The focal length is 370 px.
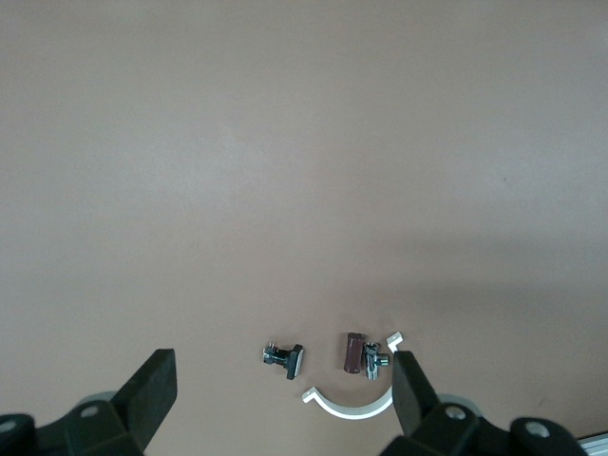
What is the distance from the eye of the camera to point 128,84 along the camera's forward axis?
610mm

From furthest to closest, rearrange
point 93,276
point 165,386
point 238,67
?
point 93,276
point 238,67
point 165,386

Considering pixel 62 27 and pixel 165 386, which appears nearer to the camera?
pixel 165 386

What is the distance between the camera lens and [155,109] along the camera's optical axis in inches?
24.07

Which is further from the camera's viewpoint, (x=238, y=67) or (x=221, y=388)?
(x=221, y=388)

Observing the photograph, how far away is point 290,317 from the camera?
631 mm

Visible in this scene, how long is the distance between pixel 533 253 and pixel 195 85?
62.1cm

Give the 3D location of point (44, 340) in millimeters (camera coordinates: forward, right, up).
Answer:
(658, -474, -196)

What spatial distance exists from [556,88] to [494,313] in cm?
37.1

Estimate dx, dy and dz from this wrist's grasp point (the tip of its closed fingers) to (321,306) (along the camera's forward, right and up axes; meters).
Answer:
(0.462, 0.035, -0.064)

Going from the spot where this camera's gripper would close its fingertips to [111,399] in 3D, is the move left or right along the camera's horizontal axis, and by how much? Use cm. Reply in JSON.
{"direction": "left", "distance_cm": 5.2}

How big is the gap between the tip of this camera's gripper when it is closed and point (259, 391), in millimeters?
533

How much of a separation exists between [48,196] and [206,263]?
0.984 ft

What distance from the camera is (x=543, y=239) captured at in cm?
59.6

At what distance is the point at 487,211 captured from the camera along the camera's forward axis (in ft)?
1.959

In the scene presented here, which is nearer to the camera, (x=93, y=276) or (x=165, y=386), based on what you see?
(x=165, y=386)

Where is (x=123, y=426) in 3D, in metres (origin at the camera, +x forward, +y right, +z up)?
(0.101, -0.050, -0.054)

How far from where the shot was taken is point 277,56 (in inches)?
23.36

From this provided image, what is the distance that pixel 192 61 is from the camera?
0.601 m

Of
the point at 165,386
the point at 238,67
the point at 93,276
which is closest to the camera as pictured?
the point at 165,386

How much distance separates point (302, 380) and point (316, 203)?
0.307 metres

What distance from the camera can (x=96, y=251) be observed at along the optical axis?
25.13 inches

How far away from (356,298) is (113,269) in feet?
1.394

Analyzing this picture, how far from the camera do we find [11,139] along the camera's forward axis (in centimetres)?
62.8

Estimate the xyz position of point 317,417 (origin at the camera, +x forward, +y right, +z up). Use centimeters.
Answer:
(64.3, 1.9, -32.5)

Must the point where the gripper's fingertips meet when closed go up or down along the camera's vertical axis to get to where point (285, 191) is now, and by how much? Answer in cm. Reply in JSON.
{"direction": "up", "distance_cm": 13.0}

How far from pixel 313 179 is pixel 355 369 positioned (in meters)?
0.320
